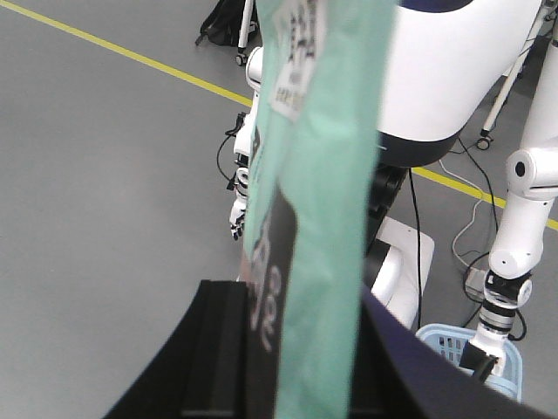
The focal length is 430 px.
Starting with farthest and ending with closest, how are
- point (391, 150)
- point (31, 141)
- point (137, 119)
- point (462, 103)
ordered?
1. point (137, 119)
2. point (31, 141)
3. point (391, 150)
4. point (462, 103)

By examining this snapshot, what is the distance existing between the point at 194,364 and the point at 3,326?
1447 mm

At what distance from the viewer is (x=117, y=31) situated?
8.405 feet

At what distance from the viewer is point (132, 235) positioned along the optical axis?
153.1 centimetres

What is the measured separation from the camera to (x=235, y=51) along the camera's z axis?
2552 millimetres

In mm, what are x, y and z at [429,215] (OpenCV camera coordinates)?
(599, 84, 1719)

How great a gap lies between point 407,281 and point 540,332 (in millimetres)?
663

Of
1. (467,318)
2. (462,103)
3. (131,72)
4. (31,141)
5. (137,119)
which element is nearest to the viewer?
(462,103)

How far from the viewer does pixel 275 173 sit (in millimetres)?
88

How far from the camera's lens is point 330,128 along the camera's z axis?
68 mm

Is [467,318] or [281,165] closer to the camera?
[281,165]

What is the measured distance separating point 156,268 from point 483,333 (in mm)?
1005

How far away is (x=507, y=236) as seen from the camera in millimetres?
772

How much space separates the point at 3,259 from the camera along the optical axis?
4.606 feet

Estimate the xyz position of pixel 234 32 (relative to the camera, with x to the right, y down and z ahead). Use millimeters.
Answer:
(-255, -936, 2503)

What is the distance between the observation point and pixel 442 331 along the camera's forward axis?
3.032 feet

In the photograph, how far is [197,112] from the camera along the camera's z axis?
209.0 cm

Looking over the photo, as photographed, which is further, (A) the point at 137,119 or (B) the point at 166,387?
(A) the point at 137,119

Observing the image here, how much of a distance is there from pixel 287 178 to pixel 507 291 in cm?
87.2

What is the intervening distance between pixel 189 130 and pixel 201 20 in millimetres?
1160

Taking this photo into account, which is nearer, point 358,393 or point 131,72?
point 358,393

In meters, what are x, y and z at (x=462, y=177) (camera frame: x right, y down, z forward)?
(0.807, -0.073, 1.905)

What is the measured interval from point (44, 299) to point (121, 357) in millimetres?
320
